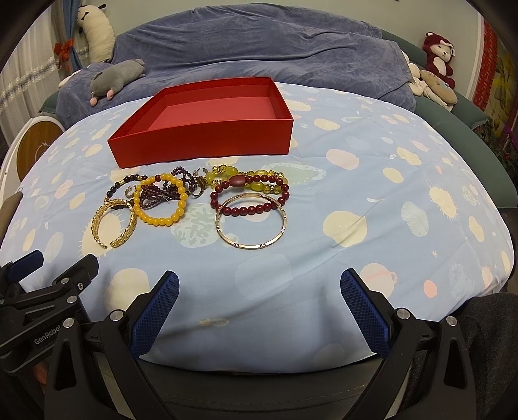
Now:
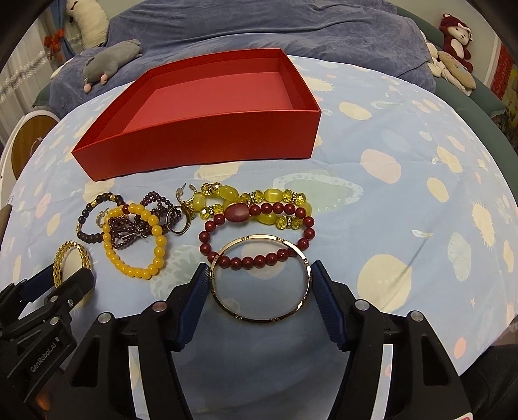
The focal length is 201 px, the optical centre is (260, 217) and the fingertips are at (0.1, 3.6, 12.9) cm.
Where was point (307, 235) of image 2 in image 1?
[283, 195]
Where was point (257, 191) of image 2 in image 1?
[250, 171]
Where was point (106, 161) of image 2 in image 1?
[134, 152]
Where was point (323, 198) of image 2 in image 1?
[296, 177]
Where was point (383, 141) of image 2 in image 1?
[347, 143]
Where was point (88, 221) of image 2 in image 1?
[115, 194]
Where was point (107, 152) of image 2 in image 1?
[135, 145]
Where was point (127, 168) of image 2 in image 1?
[150, 158]
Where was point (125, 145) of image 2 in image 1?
[150, 140]
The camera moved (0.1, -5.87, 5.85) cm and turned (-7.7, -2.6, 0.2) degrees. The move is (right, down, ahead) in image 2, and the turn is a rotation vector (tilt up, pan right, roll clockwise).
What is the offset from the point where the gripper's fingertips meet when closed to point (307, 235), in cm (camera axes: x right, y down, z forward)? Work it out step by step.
In image 1: (283, 195)
Lens distortion: small
With the camera's turn undone = (283, 195) rotated by (7.7, 2.6, -0.2) degrees = (293, 167)
Shift in y = 167 - 235 = -68 px
Pixels from centre = 167 - 217 = -50 px
Depth = (focal length × move down - pixels from centre × move ahead) / shift = (201 × (-5.87) - (-50) × 5.85) / (-68) = (-1179.87 - (-292.5)) / (-68) = -887.37 / (-68) = 13.0 cm
Right of the camera = (x - centre x) × depth / focal length = (307 - 260) × 13.0 / 201 = 3.0 cm
Down from the camera = (y - centre y) × depth / focal length = (235 - 217) × 13.0 / 201 = 1.2 cm
From the fingertips = (right, down, depth) - fingertips = (3.0, 1.2, 13.0) - (0.1, 3.6, 12.9) = (2.9, -2.4, 0.1) cm
Is that point where the fingertips would close? no
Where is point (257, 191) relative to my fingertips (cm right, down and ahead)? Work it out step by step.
In image 1: (250, 171)
Lens distortion: small
With the camera's turn undone = (250, 171) rotated by (7.7, 2.6, -0.2) degrees = (259, 142)
Shift in y = 142 - 191 = -49 px
Pixels from centre = 142 - 217 = -75 px
Depth = (focal length × move down - pixels from centre × move ahead) / shift = (201 × (-5.87) - (-75) × 5.85) / (-49) = (-1179.87 - (-438.75)) / (-49) = -741.12 / (-49) = 15.1 cm
Right of the camera = (x - centre x) × depth / focal length = (257 - 260) × 15.1 / 201 = -0.2 cm
Down from the camera = (y - centre y) × depth / focal length = (191 - 217) × 15.1 / 201 = -2.0 cm
From the fingertips = (right, down, depth) - fingertips = (-0.2, -2.0, 15.1) - (0.1, 3.6, 12.9) = (-0.3, -5.6, 2.2) cm
Is that point where the fingertips would close? no
